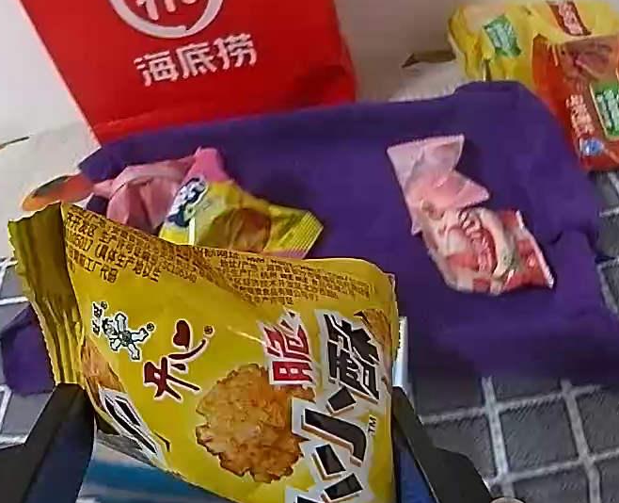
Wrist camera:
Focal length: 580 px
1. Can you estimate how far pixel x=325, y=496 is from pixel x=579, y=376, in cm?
Estimated: 23.2 cm.
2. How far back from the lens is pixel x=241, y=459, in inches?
Approximately 3.8 in.
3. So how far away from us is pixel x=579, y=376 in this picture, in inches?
Depth: 10.9 in.
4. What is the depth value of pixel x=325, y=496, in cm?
About 9.4 cm from the camera.
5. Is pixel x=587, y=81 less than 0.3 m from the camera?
No
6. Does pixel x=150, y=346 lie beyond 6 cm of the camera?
Yes
